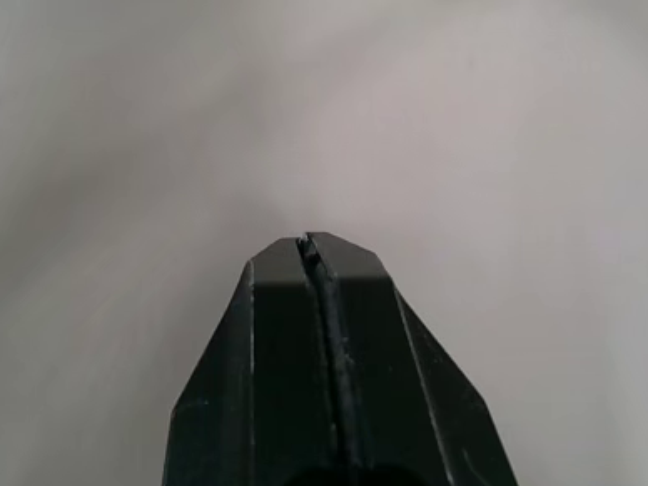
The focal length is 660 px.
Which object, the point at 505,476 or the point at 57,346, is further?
the point at 57,346

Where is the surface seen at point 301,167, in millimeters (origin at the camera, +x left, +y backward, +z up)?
(4, -113, 13)

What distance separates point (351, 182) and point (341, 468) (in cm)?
6.4

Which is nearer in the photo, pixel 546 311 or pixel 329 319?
pixel 329 319

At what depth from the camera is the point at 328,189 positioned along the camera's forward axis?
113 mm

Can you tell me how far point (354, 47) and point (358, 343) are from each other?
0.256 ft

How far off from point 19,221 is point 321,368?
0.058 meters

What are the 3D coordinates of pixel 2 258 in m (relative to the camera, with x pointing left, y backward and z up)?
(0.048, -0.094, -0.002)

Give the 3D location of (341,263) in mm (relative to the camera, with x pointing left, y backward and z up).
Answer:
(-2, -80, -2)

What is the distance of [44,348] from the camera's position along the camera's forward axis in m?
0.091

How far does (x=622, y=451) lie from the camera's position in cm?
10.9

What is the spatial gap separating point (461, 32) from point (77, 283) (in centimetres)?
9.5

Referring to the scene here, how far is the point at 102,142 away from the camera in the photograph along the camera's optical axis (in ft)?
0.344

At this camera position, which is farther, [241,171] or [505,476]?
[241,171]

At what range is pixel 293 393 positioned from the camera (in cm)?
6.3

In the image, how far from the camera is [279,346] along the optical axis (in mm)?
67

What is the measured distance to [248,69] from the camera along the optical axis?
11.9cm

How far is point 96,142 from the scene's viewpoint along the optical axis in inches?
4.12

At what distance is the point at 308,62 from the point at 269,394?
0.257 ft

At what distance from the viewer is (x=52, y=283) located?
0.095 m

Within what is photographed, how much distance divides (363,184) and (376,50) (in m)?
0.032
